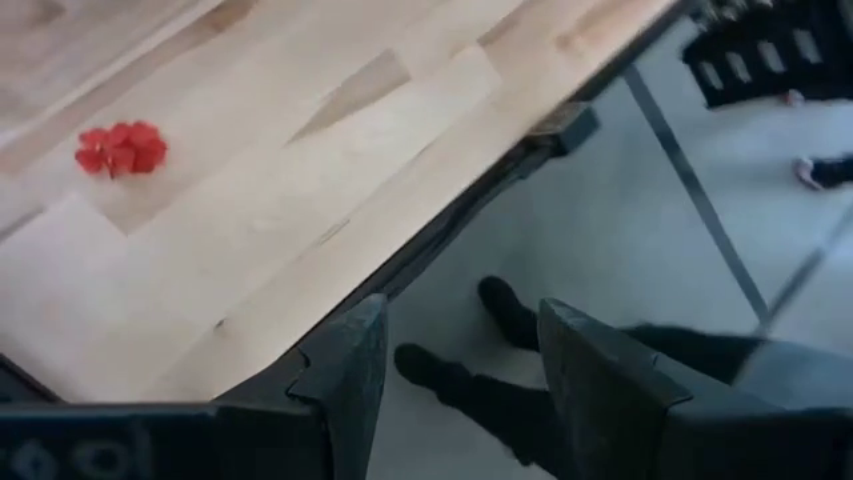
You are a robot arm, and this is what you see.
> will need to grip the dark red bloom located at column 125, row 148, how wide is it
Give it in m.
0.033 m
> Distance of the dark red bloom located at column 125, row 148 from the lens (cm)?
29.7 cm
